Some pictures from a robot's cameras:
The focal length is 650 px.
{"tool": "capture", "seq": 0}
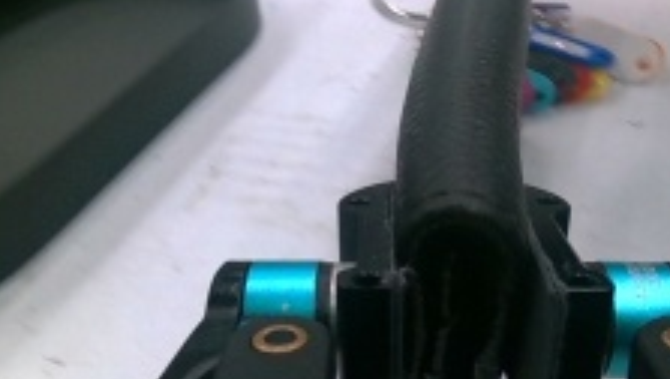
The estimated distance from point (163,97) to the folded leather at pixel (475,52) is 20 centimetres.
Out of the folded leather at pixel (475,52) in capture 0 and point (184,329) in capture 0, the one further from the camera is point (184,329) in capture 0.
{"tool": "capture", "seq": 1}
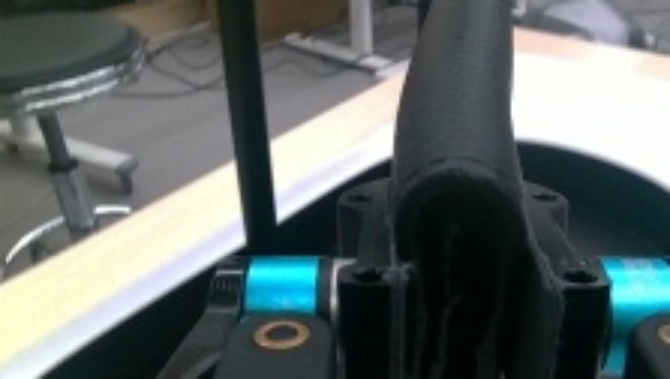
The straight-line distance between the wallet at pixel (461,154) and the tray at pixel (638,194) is 23 centimetres.
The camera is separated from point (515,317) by 9 centimetres.
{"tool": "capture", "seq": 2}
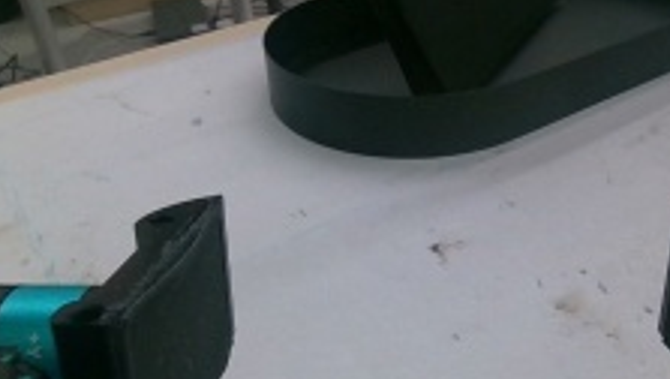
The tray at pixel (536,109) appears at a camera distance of 30 centimetres.
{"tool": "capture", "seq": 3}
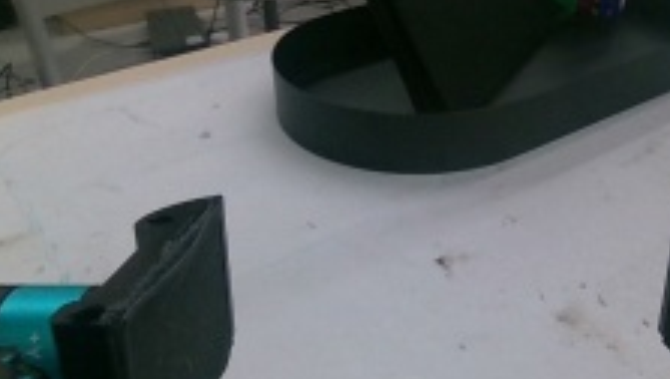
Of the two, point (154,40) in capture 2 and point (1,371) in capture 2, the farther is point (154,40) in capture 2.
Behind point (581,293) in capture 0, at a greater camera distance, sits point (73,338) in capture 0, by 13 centimetres.
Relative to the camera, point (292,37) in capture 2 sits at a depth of 38 centimetres.
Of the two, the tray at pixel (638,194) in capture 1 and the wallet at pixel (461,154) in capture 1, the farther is the tray.
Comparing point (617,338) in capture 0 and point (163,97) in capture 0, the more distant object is point (163,97) in capture 0.
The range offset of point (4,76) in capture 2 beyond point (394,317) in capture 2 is 180 centimetres.
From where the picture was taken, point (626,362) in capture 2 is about 19 centimetres away.
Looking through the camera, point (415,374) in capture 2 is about 19 centimetres away.
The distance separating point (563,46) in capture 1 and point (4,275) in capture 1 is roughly 123 centimetres.
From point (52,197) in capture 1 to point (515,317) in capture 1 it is 176 centimetres.
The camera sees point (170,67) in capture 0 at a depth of 28 centimetres.
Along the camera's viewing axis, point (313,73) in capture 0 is 32 centimetres out.
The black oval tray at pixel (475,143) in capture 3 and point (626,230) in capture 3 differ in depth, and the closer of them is point (626,230) in capture 3.
